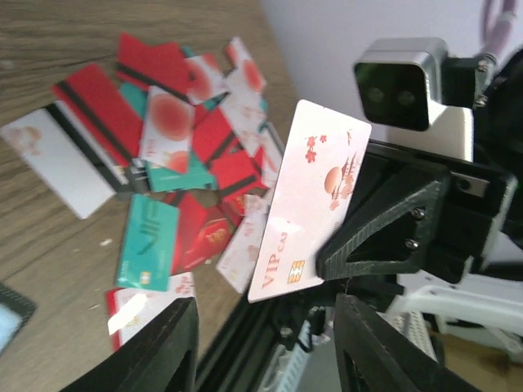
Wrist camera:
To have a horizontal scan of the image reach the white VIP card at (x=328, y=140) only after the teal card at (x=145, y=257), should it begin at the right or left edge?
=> left
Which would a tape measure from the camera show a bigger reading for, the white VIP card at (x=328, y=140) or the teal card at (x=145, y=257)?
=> the teal card
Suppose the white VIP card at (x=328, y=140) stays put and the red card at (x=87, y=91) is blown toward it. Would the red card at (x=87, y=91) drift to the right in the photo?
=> yes
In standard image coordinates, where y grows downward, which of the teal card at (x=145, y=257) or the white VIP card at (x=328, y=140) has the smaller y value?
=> the white VIP card
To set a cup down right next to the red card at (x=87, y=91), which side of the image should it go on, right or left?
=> left
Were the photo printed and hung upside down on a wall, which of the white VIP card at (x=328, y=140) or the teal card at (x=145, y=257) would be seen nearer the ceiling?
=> the teal card
